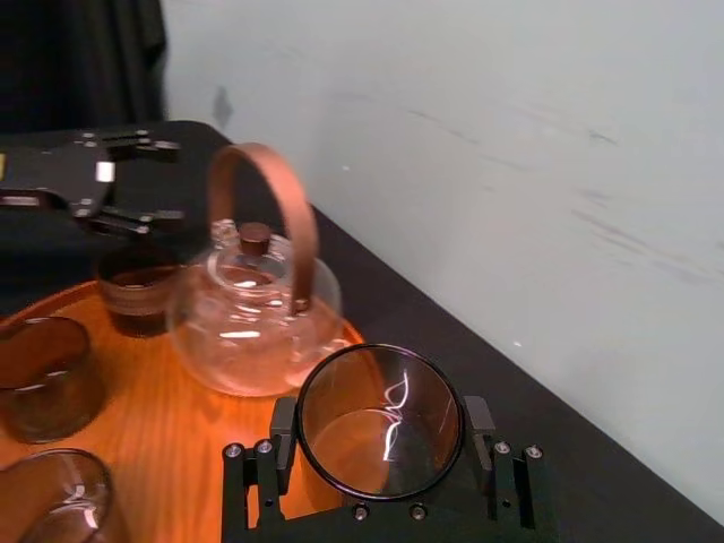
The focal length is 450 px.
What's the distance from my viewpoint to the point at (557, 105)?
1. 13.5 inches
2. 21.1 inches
1.
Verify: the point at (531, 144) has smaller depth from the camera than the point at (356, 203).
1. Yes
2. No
1.
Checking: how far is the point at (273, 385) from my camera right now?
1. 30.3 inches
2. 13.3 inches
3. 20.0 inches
2.
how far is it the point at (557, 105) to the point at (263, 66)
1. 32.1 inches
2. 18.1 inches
2.
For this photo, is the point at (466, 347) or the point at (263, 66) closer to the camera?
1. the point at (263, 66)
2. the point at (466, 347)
2.
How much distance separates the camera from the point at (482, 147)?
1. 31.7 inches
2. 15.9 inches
2.
